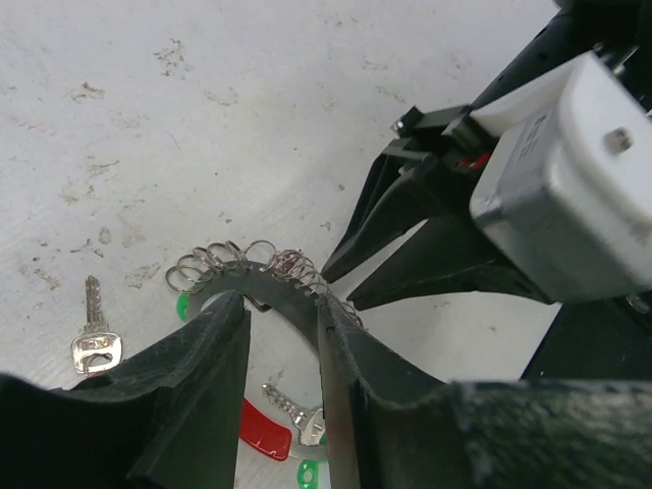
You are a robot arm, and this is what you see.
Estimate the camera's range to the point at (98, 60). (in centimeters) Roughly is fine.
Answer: 30 centimeters
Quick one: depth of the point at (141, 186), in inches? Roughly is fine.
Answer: 11 inches
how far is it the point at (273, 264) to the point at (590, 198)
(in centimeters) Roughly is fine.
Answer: 21 centimeters
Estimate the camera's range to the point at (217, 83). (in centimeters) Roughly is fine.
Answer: 33 centimeters
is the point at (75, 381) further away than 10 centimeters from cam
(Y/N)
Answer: Y
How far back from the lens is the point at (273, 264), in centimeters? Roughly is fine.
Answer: 29 centimeters
